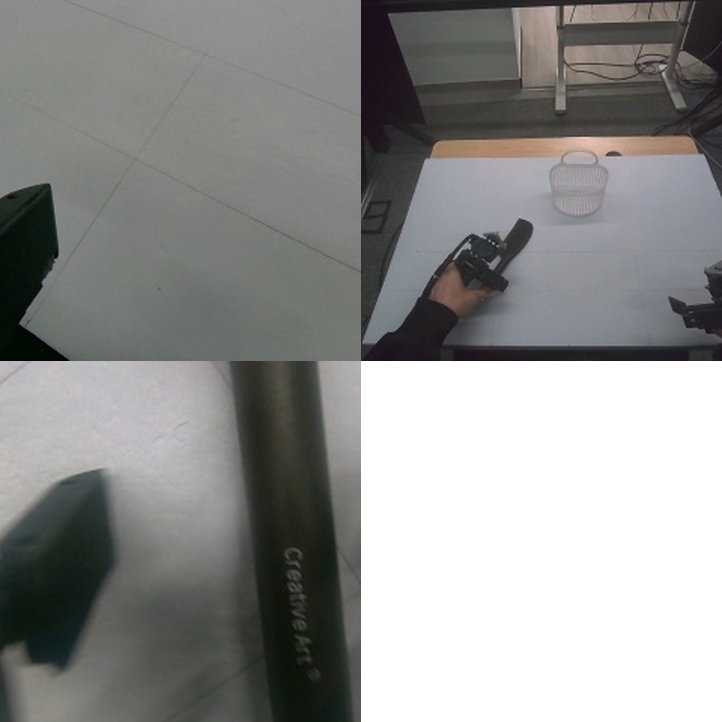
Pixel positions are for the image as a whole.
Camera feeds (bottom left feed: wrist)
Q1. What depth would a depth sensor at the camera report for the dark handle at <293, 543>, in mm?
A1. The depth is 81 mm.

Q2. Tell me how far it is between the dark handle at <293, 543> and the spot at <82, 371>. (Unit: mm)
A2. Somewhere around 64 mm.

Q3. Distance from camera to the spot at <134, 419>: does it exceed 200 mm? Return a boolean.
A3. false

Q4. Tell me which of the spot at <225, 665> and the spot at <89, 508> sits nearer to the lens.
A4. I'd say the spot at <89, 508>.

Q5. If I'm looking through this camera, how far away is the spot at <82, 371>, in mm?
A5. Somewhere near 98 mm.

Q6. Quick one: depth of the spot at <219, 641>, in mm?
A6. It's roughly 106 mm from the lens.

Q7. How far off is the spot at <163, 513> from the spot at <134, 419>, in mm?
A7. Just about 24 mm.

